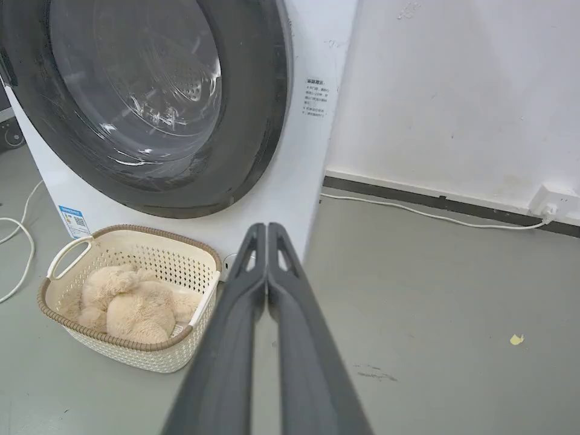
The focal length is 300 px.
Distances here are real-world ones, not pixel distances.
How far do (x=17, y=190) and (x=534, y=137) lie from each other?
1588 mm

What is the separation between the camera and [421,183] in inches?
39.14

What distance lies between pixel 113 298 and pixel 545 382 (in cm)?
86.2

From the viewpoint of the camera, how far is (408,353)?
63.6cm

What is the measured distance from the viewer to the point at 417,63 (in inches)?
31.40

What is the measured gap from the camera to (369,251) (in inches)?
33.74

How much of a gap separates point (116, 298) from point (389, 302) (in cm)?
59.7

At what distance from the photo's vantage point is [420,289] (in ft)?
2.535

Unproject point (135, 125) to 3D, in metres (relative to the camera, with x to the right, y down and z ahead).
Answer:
(-0.283, -0.168, 0.514)

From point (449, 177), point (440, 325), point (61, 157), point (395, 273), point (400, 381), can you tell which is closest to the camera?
point (61, 157)

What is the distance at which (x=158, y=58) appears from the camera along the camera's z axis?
435 millimetres

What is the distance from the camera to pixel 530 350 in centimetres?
66.9

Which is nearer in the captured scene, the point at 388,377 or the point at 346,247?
the point at 388,377

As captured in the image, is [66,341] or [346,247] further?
[346,247]

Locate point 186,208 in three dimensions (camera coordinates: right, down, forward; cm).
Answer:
(-17.6, -1.5, 49.2)

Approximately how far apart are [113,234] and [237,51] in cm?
47.2

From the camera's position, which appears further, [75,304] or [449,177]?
[449,177]

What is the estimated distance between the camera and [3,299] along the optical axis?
0.592 metres

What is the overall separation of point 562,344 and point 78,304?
102.3cm

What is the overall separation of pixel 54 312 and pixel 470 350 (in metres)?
0.800

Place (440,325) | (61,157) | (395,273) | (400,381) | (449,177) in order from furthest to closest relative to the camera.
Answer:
(449,177) → (395,273) → (440,325) → (400,381) → (61,157)

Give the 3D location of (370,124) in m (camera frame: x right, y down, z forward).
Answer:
(0.239, -0.282, 0.915)

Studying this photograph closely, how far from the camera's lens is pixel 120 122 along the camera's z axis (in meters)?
0.513
